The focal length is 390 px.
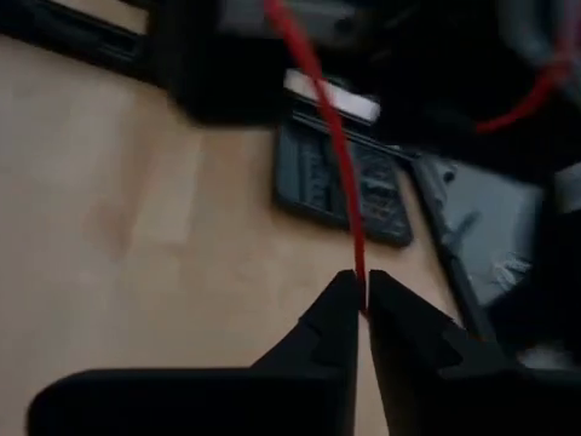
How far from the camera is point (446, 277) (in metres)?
0.457

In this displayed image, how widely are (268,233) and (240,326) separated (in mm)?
107

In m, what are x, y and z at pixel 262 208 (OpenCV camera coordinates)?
(-0.028, -0.009, 0.412)

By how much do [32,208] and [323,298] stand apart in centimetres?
30.7

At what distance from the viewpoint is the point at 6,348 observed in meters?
0.248

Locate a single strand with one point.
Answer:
(358,269)

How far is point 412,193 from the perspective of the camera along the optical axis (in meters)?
0.550

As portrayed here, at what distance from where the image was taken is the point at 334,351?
6.2 centimetres

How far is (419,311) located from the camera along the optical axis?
7.6cm

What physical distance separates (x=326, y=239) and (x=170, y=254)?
0.530 feet

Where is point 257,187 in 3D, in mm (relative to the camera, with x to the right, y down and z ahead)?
(-35, -33, 432)

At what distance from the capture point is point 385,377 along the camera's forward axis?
3.30 inches

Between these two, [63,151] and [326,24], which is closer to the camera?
[326,24]

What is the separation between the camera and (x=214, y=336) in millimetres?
302

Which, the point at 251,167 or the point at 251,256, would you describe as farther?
the point at 251,167

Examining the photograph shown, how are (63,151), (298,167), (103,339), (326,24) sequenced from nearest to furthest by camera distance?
1. (326,24)
2. (103,339)
3. (63,151)
4. (298,167)

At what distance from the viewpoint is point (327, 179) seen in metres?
0.472

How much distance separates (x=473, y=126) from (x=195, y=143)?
1.209ft
